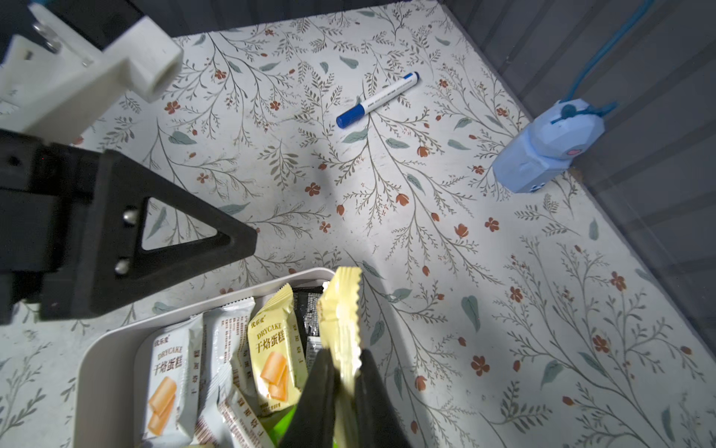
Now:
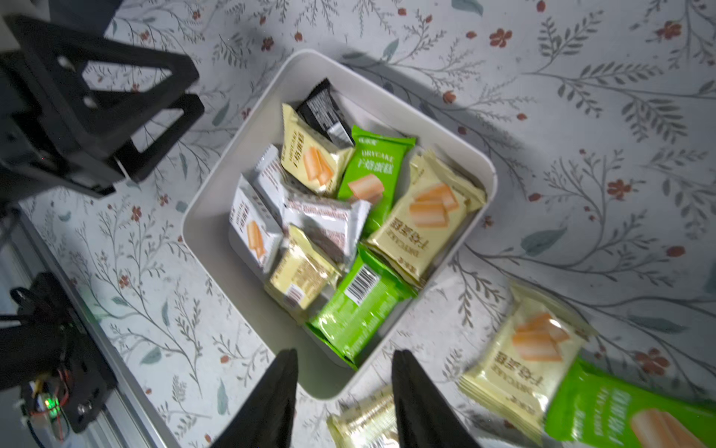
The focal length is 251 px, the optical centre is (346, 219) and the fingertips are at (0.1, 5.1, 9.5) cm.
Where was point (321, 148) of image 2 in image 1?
[291, 366]
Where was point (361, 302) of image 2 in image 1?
out of view
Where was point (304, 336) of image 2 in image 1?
out of view
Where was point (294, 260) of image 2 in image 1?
out of view
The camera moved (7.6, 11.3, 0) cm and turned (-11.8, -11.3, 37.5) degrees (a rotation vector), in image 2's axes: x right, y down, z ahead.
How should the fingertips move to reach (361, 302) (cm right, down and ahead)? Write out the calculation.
Match in image 1: out of view, so can't triangulate
Depth by eye ≈ 18.2 cm
Right of the camera ≈ 1.1 cm
Down from the camera ≈ 5.6 cm
Offset = (right, down, depth) - fingertips = (1.1, 5.6, 18.2) - (0.1, 5.1, 9.5) = (1.0, 0.5, 8.7) cm
Between the fingers? no
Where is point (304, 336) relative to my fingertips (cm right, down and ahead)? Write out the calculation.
Match in image 1: out of view, so can't triangulate
Depth by eye ≈ 22.0 cm
Right of the camera ≈ -3.7 cm
Down from the camera ≈ 9.6 cm
Offset = (right, down, depth) - fingertips = (-3.7, 9.6, 22.0) - (0.1, 5.1, 9.5) = (-3.8, 4.5, 12.5) cm
Between the fingers? no
